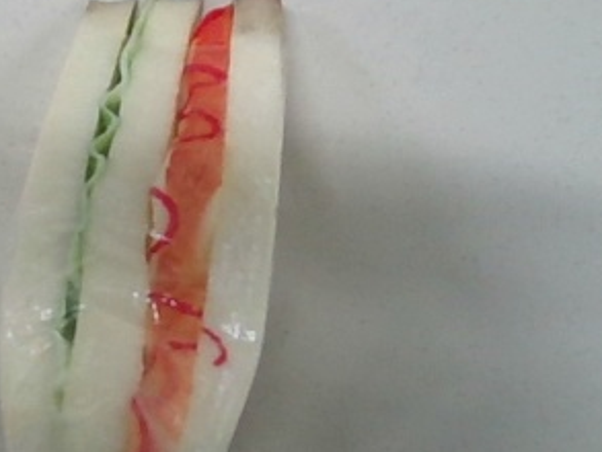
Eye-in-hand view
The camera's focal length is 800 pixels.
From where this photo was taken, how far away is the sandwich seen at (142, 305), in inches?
roughly 5.3 inches
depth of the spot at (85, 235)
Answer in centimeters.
roughly 14.3 centimeters
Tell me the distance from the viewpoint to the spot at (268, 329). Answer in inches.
roughly 8.4 inches
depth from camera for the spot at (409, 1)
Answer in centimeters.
roughly 19.5 centimeters
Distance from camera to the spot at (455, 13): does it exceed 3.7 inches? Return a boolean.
true
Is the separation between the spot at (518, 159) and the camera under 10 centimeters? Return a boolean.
false
